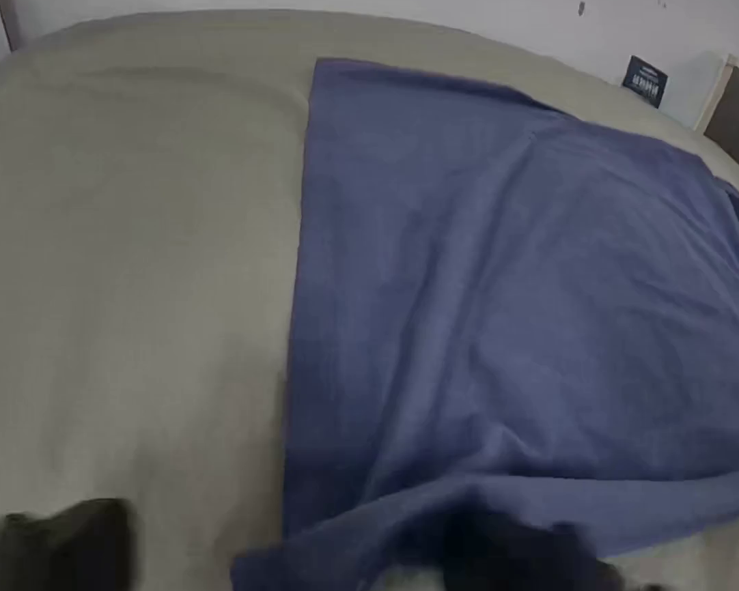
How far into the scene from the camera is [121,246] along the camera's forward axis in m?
0.187

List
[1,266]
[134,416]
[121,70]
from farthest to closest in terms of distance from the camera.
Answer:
[121,70] > [1,266] > [134,416]

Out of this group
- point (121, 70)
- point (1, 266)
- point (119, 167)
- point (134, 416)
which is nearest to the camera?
point (134, 416)

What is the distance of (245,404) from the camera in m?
0.148

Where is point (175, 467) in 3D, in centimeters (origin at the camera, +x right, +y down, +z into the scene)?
(-7.3, 6.6, 12.6)

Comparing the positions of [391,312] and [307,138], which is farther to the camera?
[307,138]

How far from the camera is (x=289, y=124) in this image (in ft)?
0.950

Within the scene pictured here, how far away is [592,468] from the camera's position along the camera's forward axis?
16.6cm

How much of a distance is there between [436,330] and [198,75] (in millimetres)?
376

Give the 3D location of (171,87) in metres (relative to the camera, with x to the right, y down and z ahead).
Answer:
(-0.190, -0.222, 0.327)

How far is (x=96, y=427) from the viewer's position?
0.126 m

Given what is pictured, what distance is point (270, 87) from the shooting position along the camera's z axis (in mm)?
340

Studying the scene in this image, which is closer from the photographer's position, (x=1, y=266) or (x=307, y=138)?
(x=1, y=266)

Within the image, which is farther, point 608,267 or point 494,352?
point 608,267

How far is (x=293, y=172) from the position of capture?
24.6 cm

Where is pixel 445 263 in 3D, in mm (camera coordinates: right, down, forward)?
(42, -18, 213)

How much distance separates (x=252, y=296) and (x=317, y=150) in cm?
13.6

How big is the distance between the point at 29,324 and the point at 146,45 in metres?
0.542

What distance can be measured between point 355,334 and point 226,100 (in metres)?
0.265

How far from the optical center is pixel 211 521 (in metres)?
0.118

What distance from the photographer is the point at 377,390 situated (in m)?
0.165

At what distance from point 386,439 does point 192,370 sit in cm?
8.8

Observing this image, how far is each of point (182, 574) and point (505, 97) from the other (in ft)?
1.603
